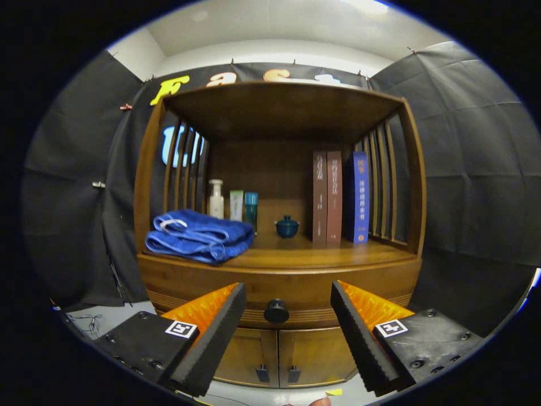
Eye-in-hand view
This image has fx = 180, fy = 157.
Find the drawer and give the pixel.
<279, 285>

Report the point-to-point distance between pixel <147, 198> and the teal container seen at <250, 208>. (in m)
0.286

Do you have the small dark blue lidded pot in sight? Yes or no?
Yes

